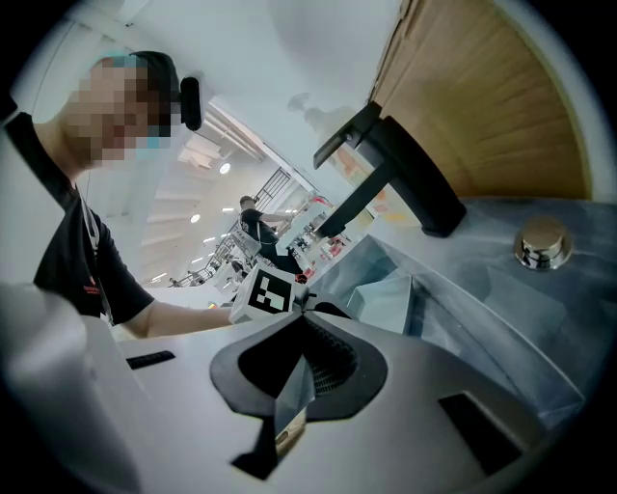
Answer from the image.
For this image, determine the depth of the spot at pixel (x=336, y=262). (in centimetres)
39 centimetres
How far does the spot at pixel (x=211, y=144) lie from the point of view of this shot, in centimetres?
404 centimetres
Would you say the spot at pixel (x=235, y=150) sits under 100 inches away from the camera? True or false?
false
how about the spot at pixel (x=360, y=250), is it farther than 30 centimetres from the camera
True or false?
true
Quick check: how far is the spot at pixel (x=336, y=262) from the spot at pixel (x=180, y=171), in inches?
233 inches
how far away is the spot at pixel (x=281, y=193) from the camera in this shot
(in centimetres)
640 centimetres
